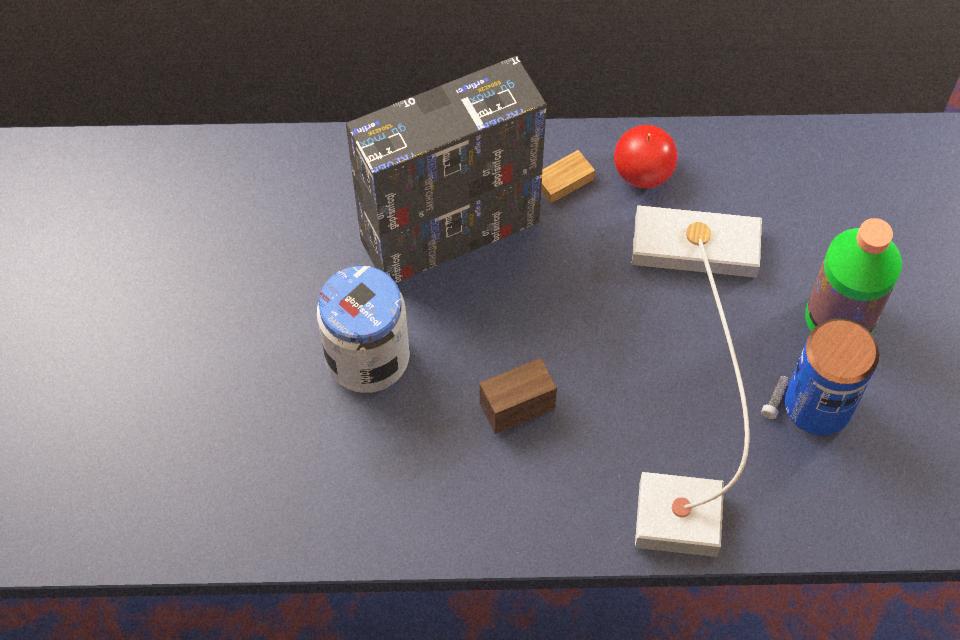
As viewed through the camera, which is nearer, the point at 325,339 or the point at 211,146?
the point at 325,339

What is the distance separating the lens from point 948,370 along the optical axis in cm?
156.1

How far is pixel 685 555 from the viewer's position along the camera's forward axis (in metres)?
1.47

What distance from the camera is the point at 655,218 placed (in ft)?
5.29

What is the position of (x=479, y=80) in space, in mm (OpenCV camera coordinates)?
(0, -221, 1468)

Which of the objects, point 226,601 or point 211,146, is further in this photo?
point 226,601

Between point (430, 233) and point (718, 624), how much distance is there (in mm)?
929

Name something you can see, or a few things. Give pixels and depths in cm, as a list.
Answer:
- bolt (775, 399): 153.3 cm
- jar (363, 329): 145.1 cm

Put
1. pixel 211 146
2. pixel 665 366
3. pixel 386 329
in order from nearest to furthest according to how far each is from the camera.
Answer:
pixel 386 329 → pixel 665 366 → pixel 211 146

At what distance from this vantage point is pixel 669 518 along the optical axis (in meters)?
1.46

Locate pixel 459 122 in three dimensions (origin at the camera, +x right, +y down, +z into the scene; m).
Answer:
(-0.019, -0.179, 1.446)

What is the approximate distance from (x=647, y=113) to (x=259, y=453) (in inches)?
37.55

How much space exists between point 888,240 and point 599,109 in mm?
855

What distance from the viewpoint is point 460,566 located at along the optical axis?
146.7cm

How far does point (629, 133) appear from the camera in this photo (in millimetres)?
1628

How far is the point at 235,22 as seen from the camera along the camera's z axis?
2056 mm

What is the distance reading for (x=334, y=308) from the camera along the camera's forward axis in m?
1.46

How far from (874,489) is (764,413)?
124 millimetres
